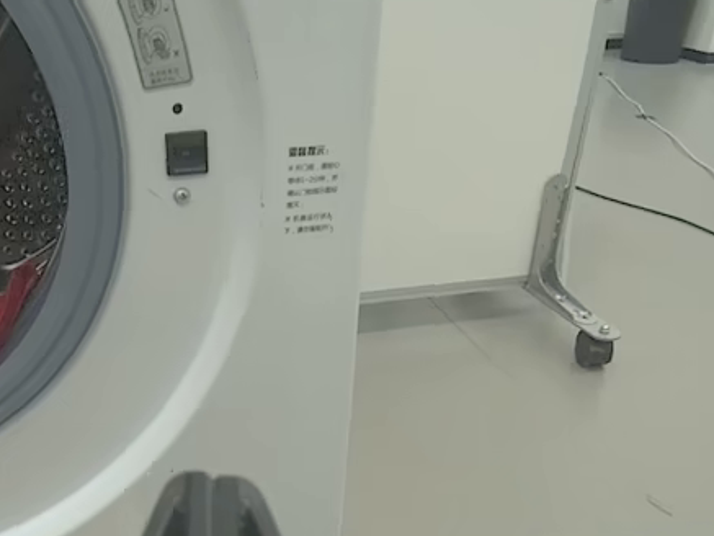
<question>Guess how far the spot at (386, 192) is from the lens. Give it in millimeters.</question>
<answer>1136 mm</answer>
<question>Could you tell me how far apart the spot at (502, 224) and the spot at (136, 185) really are (millimeters)?</question>
<answer>891 mm</answer>
<question>Quick one: depth of the spot at (502, 224) (millimeters)?</question>
<answer>1237 mm</answer>
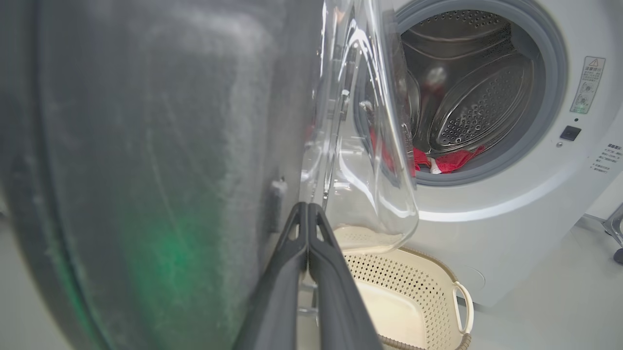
<question>Guess how far the spot at (477, 249) is from the lens. Give it in millimeters.</question>
<answer>507 mm</answer>
<question>Could you tell me how far apart the spot at (466, 233) and the spot at (512, 181) really are (millimeters)?</question>
<answer>138 mm</answer>
<question>Quick one: depth of the spot at (437, 108) (millimeters)?</question>
<answer>478 mm</answer>
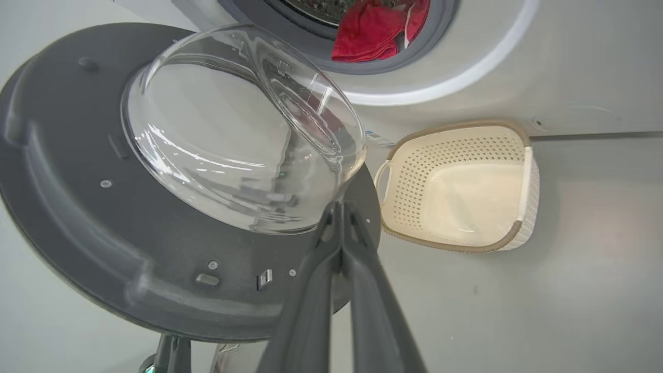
<question>Guess how far the spot at (560, 17) is from the lens. Give it in millimeters.</question>
<answer>233 mm</answer>
<question>Could you tell me how far apart the spot at (588, 215) and the spot at (510, 67) really are (millimeters)?</question>
<answer>270 mm</answer>
<question>Quick one: depth of the spot at (488, 273) (millimeters)?</question>
<answer>489 mm</answer>
